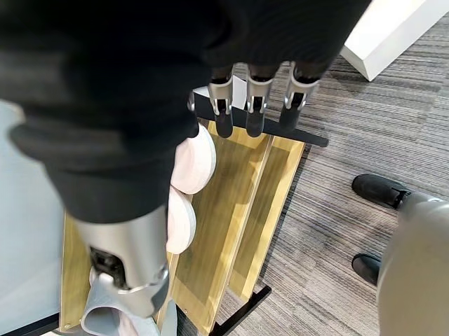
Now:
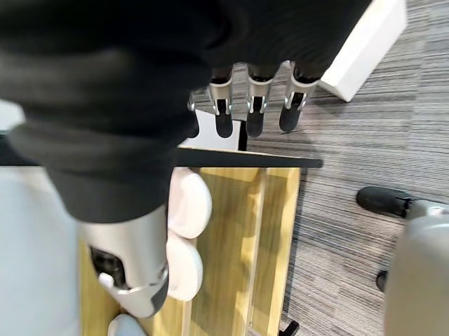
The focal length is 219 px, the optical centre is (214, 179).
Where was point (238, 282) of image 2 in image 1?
[224, 244]
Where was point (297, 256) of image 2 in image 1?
[281, 229]
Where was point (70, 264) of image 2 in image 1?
[59, 203]
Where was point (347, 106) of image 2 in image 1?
[368, 85]
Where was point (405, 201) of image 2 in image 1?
[399, 192]
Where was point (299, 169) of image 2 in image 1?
[303, 145]
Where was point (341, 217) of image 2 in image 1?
[333, 199]
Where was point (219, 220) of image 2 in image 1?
[215, 183]
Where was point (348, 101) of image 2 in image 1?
[370, 80]
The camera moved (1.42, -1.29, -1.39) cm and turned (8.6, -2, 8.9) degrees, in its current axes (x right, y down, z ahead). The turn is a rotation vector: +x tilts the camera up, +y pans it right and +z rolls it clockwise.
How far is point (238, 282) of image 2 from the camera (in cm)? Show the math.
Same point in image 1: (224, 244)
Lens distortion: small
Corrected for the turn = (224, 244) rotated by (-8.6, 2, -8.9) degrees = (246, 279)
Disparity in x = 246 - 238 = 8 px, too small to triangulate
Estimated depth: about 47.0 cm
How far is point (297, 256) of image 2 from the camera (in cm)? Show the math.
Same point in image 1: (281, 229)
Lens distortion: small
Corrected for the turn = (281, 229) rotated by (-8.6, 2, -8.9) degrees = (303, 253)
Disparity in x = 303 - 297 = 6 px, too small to triangulate
Estimated depth: about 66.6 cm
